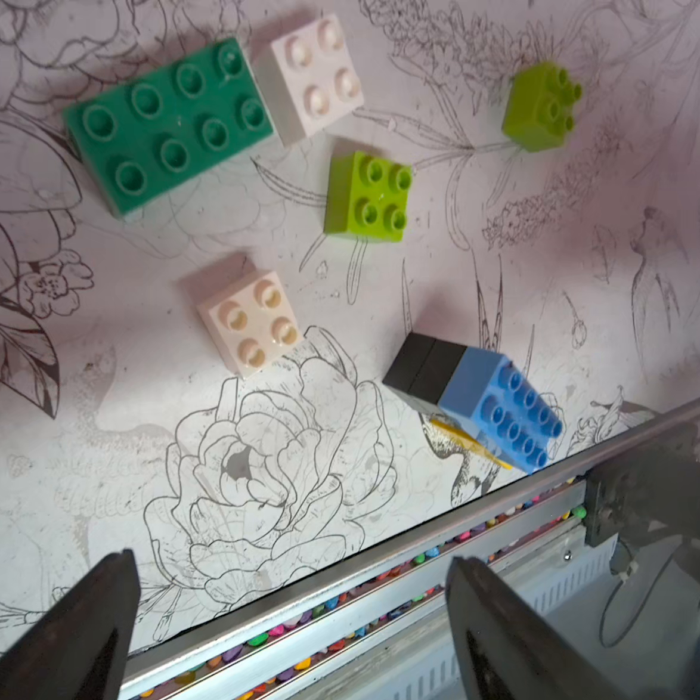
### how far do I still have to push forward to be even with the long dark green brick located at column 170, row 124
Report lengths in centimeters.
The long dark green brick located at column 170, row 124: 8.8 centimeters.

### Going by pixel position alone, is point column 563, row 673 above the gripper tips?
No.

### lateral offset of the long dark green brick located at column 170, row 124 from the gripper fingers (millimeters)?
Just about 42 millimeters to the left.

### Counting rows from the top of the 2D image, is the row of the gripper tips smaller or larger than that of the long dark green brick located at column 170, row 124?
The row number is larger for the gripper tips.

